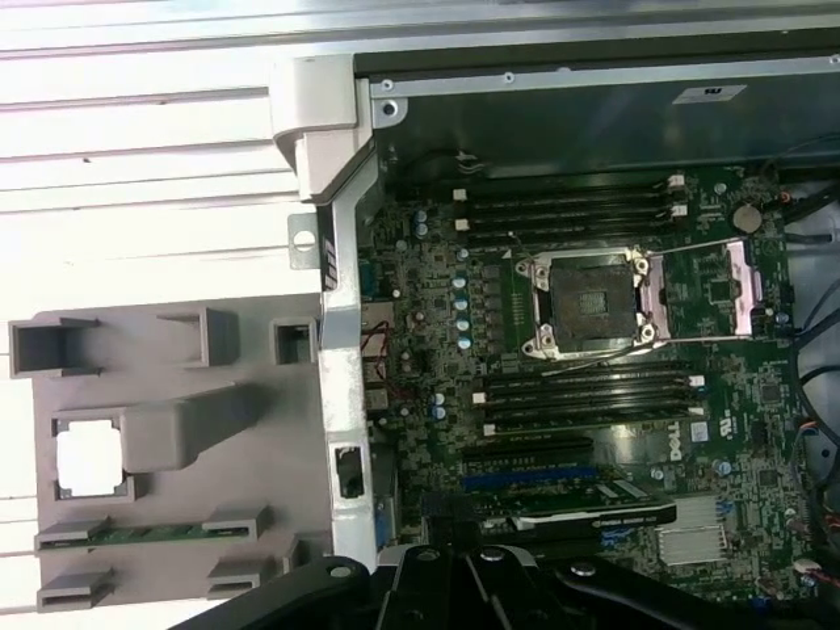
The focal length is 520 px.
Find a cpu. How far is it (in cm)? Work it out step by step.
Location: (88, 461)
Edge pixels: (87, 420), (91, 494)
Span in pixels = sqrt((91 - 87)^2 + (494 - 420)^2) = 74 px
Real span: about 5.1 cm
Distance from the camera = focal length * real span / span in pixels = 520 * 5.1 / 74 = 35.8 cm
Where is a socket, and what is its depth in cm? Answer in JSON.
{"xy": [583, 301], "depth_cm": 35.8}
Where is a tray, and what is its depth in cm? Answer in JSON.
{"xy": [171, 433], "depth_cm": 22.7}
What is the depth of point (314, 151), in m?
0.212
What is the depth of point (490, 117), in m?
0.248
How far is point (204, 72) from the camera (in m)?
0.381
